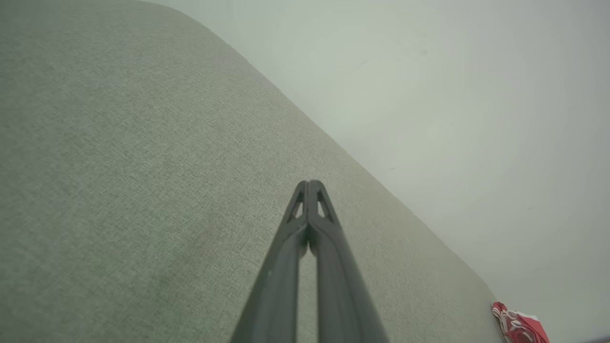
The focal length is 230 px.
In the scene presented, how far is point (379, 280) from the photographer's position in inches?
11.22

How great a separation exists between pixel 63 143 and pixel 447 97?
2.231 ft

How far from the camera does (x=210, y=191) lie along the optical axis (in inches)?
8.37

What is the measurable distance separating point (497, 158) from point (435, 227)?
0.274 metres

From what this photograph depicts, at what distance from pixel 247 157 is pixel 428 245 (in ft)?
1.385

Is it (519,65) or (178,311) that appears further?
(519,65)

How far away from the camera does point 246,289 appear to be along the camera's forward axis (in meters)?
0.178

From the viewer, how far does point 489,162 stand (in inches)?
24.23

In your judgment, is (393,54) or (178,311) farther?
(393,54)

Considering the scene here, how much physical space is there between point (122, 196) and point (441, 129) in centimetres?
66.6

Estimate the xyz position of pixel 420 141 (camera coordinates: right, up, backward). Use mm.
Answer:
(308, 105, -617)

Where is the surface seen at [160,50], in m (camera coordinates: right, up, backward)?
(-0.202, 0.179, -0.307)

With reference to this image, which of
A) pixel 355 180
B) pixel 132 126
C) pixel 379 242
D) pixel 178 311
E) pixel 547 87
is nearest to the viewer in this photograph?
pixel 178 311

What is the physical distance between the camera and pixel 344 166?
0.440 metres

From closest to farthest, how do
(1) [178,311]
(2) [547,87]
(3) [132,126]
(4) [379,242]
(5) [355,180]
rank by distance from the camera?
(1) [178,311]
(3) [132,126]
(4) [379,242]
(5) [355,180]
(2) [547,87]

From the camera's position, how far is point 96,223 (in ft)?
0.468

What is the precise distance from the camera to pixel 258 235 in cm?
21.7

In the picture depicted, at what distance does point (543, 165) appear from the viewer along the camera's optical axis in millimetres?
597

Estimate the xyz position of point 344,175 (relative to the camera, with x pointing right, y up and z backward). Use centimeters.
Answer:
(6.8, 1.0, -41.4)

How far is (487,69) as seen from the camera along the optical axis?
0.512m

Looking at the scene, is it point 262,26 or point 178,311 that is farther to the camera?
point 262,26

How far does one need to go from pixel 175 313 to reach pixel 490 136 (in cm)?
74.3

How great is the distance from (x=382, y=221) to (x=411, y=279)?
99 mm
